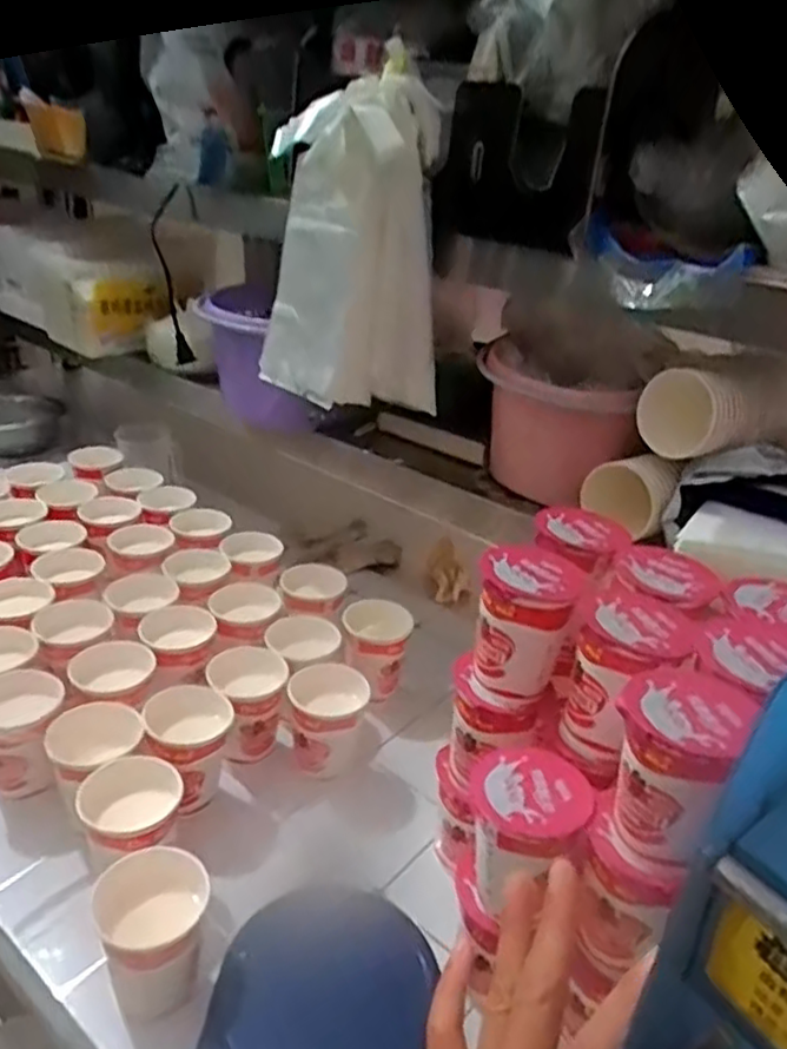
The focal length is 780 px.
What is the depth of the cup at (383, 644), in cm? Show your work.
Edges: (378, 598), (378, 702)
Real size ~ 10.0 cm
Size in pixels = 702 - 598 = 104 px
Distance from the camera = focal length * real size / size in pixels = 780 * 10.0 / 104 = 75.0 cm
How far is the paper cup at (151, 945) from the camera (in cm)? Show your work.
Edges: (151, 848), (151, 1020)
Real size ~ 10.7 cm
Size in pixels = 1020 - 848 = 172 px
Distance from the camera = focal length * real size / size in pixels = 780 * 10.7 / 172 = 48.5 cm
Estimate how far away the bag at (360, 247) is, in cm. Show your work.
Edges: (392, 36), (382, 402)
Real size ~ 31.7 cm
Size in pixels = sqrt((392 - 382)**2 + (402 - 36)**2) = 366 px
Distance from the camera = focal length * real size / size in pixels = 780 * 31.7 / 366 = 67.6 cm
